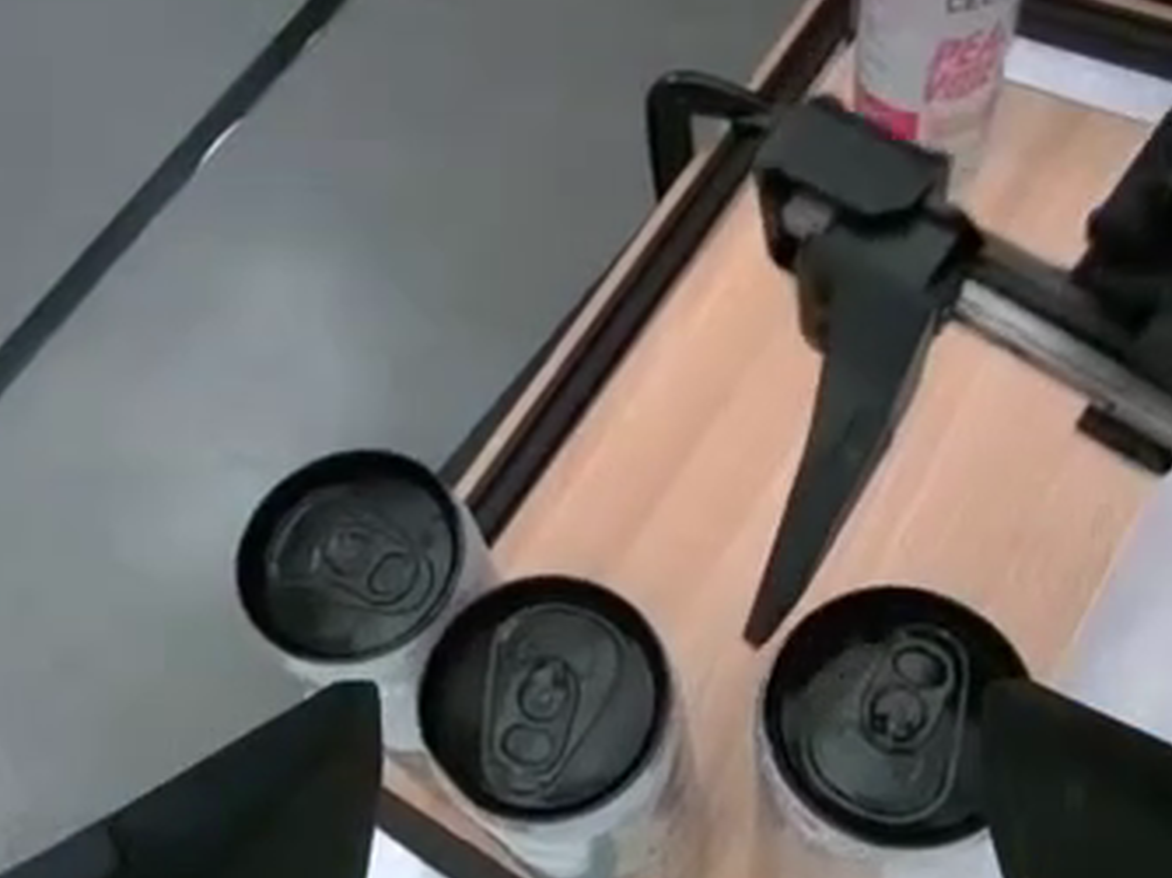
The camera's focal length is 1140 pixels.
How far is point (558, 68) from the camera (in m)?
1.95
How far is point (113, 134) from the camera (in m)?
2.02
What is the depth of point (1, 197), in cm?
198.2
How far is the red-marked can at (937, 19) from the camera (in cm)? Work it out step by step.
True size ≈ 5.5 cm
Edges: (860, 7), (1012, 32)
Size in pixels = √((1012 − 860)² + (32 − 7)²) = 154 px
Distance from the camera = focal length × true size ÷ size in pixels = 1140 × 5.5 ÷ 154 = 40.7 cm
